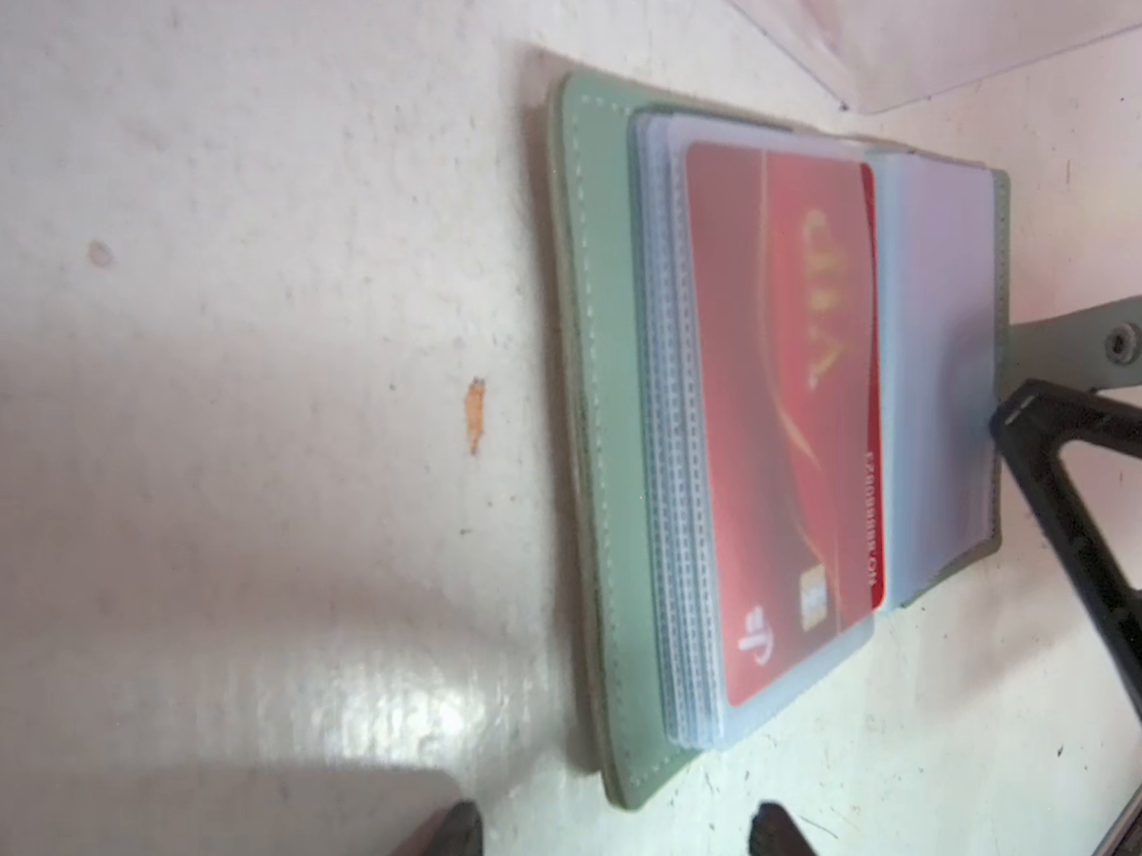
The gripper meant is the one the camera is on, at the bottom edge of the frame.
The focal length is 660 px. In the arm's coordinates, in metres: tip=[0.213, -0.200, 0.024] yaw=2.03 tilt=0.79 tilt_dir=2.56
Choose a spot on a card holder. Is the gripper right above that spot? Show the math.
Card holder: pixel (596, 445)
Spot straight below the gripper: (543, 800)
Gap right in the image ≈ 0.006 m
Gap up in the image ≈ 0.054 m
Image right, in the arm's axes = (cos(yaw), sin(yaw)) = (cos(2.03), sin(2.03)) = (-0.443, 0.896)
Image up, in the arm's axes = (-sin(yaw), cos(yaw)) = (-0.896, -0.443)
Move = gap right × image right + gap up × image up = 0.006 × (-0.443, 0.896) + 0.054 × (-0.896, -0.443) = (-0.051, -0.019) m
New position = tip + move = (0.213, -0.200) + (-0.051, -0.019) = (0.162, -0.219) m
Distance to move = √((-0.051)² + (-0.019)²) = 0.054 m
Lined up (within 0.02 m)? 0.054 ≥ 0.02, so no
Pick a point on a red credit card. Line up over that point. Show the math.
Red credit card: pixel (783, 423)
Spot straight below the gripper: (543, 800)
Gap right in the image ≈ 0.046 m
Gap up in the image ≈ 0.057 m
Image right, in the arm's axes = (cos(yaw), sin(yaw)) = (cos(2.03), sin(2.03)) = (-0.443, 0.896)
Image up, in the arm's axes = (-sin(yaw), cos(yaw)) = (-0.896, -0.443)
Move = gap right × image right + gap up × image up = 0.046 × (-0.443, 0.896) + 0.057 × (-0.896, -0.443) = (-0.071, 0.016) m
New position = tip + move = (0.213, -0.200) + (-0.071, 0.016) = (0.142, -0.184) m
Distance to move = √((-0.071)² + 0.016²) = 0.073 m
Already lined up (within 0.02 m)? 0.073 ≥ 0.02, so no
